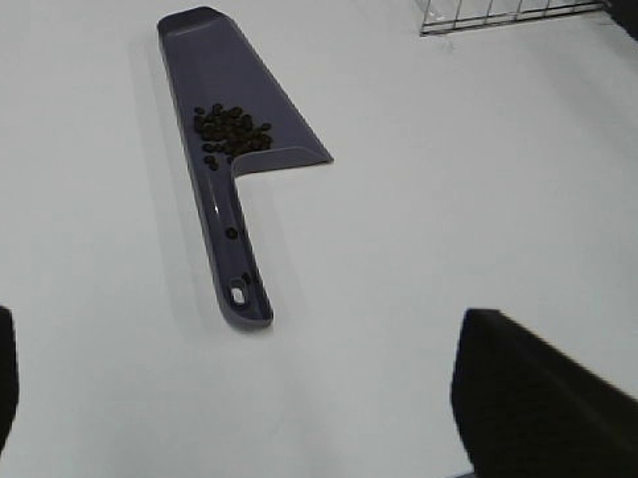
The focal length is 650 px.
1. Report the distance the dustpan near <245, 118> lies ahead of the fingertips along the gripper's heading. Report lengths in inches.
About 16.5 inches.
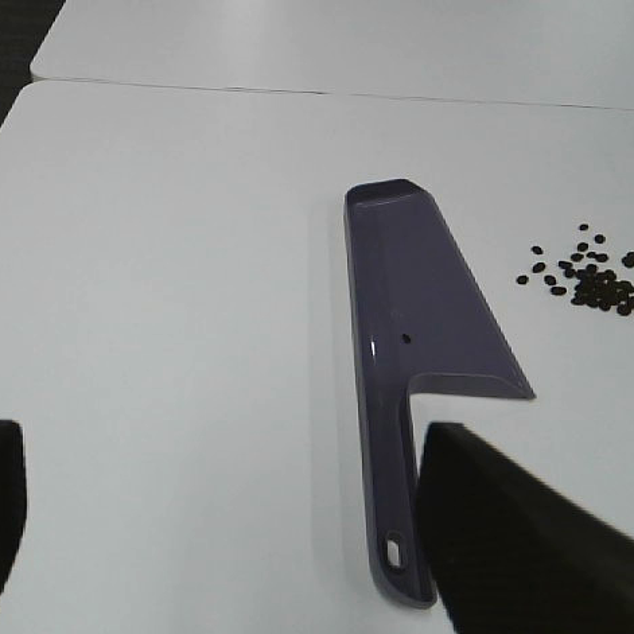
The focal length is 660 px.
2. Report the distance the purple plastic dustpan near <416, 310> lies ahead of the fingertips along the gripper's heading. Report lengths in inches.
About 13.6 inches.
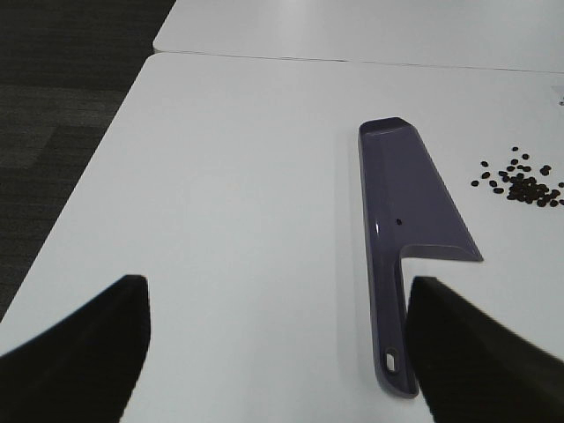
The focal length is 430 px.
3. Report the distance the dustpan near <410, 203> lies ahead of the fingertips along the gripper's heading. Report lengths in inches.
About 13.6 inches.
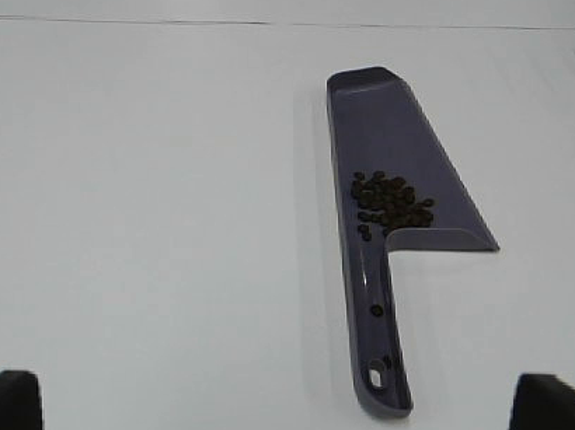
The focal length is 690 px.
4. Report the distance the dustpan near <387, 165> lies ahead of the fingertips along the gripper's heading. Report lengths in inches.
About 17.0 inches.
